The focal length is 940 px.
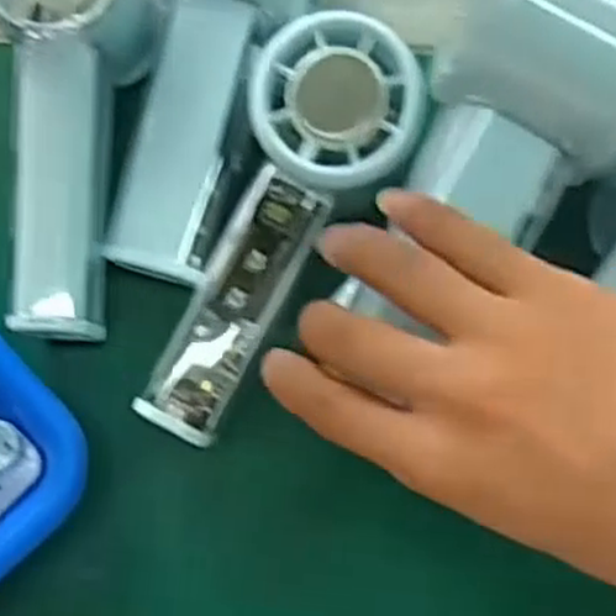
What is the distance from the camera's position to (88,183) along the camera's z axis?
1.143ft

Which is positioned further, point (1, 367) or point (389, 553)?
point (389, 553)

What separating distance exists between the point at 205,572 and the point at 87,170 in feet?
0.523

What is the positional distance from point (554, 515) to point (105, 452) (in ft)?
0.638

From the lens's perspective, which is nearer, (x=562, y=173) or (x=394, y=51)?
(x=562, y=173)

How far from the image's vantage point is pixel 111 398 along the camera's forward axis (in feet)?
1.199

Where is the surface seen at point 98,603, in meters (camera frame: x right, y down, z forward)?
(-0.083, 0.116, 0.353)

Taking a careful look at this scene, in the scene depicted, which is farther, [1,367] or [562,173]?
[1,367]

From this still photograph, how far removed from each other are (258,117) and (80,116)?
0.065m

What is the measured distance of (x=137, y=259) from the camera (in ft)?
1.161

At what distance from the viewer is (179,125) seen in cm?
35.8

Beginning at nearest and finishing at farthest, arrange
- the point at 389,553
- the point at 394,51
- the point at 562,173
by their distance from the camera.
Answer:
1. the point at 562,173
2. the point at 394,51
3. the point at 389,553

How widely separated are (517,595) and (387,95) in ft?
0.713

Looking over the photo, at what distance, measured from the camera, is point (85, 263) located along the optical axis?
1.128ft

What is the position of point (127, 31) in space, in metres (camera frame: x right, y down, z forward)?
(-0.067, -0.100, 0.368)

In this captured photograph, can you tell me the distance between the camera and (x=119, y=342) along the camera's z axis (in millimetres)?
366

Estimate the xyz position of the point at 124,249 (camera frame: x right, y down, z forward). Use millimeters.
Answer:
(-68, -20, 354)

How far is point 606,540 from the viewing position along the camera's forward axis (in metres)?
0.223

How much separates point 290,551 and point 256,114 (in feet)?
0.563

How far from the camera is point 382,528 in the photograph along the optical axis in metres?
0.389

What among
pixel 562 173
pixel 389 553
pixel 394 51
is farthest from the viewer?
pixel 389 553

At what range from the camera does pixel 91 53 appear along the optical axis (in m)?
0.346
